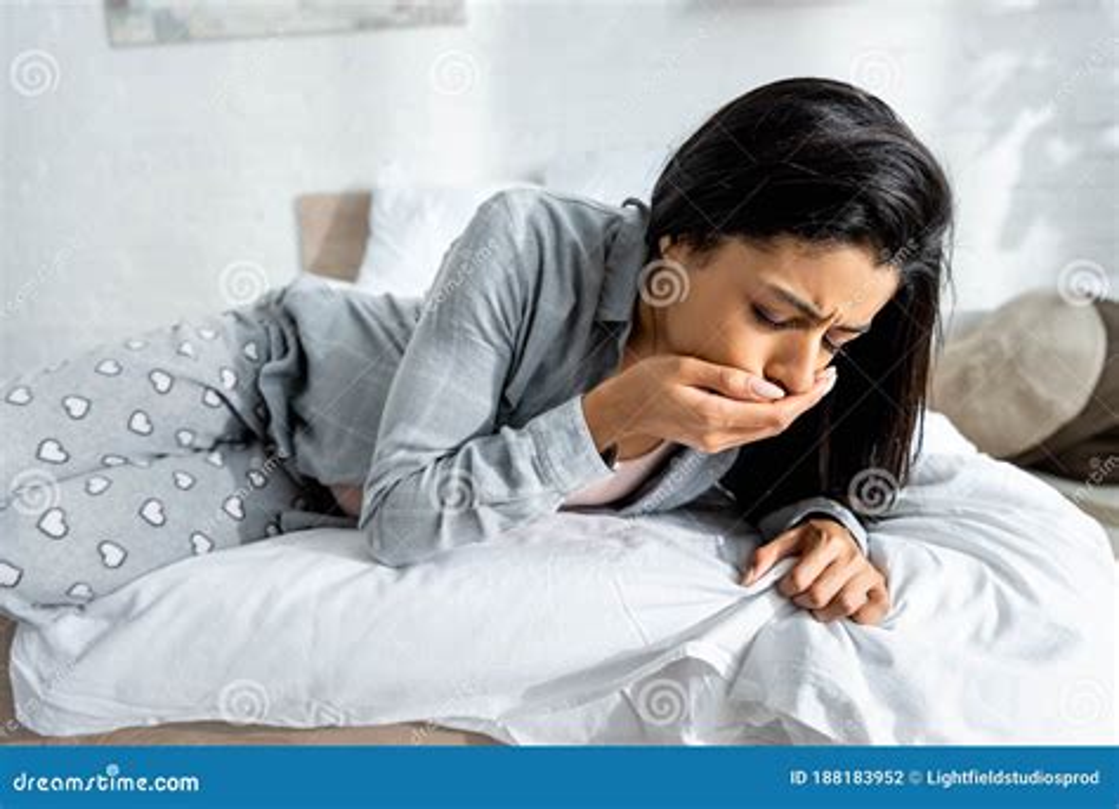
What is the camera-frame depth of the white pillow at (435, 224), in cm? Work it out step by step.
Edge pixels: (378, 187), (535, 187)
Actual span parallel to the image plane ≈ 21.0 cm
Span in pixels = 535 − 378 = 157 px
Focal length ≈ 1020 px
Distance = focal length × actual span ÷ span in pixels = 1020 × 21.0 ÷ 157 = 136.4 cm
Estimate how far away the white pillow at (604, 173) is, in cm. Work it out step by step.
Edge pixels: (537, 172), (664, 168)
Actual span parallel to the image plane ≈ 15.8 cm
Span in pixels = √((664 − 537)² + (172 − 168)²) = 127 px
Distance = focal length × actual span ÷ span in pixels = 1020 × 15.8 ÷ 127 = 126.9 cm
